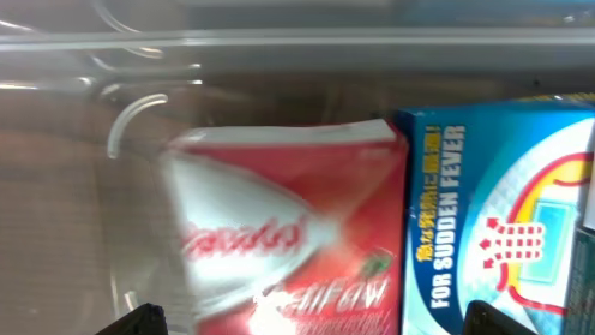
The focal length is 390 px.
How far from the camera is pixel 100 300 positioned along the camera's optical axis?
15.7cm

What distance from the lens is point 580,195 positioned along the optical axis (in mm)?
123

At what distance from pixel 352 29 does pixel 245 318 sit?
0.106 meters

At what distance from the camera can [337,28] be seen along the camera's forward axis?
143mm

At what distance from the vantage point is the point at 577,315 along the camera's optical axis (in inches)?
4.89

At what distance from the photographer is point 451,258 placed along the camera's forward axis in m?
0.123

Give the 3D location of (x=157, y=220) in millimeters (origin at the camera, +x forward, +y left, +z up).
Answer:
(152, 55, -21)

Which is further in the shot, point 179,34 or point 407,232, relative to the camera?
point 179,34

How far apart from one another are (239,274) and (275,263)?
1.1cm

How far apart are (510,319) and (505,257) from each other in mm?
52

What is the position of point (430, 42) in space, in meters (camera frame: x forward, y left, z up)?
(0.145, -0.049, 0.046)

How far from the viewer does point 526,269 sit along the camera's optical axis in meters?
0.126

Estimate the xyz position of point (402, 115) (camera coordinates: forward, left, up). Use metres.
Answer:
(0.126, -0.034, 0.017)

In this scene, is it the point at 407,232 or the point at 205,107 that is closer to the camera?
the point at 407,232

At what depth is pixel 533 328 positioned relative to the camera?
0.432 ft

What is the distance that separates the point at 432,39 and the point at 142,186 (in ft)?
0.401

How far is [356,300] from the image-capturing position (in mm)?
122

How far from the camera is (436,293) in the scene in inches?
4.90

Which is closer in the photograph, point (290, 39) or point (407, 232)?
point (407, 232)

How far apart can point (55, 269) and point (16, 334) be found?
35mm

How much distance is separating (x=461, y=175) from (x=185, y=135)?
3.83 inches
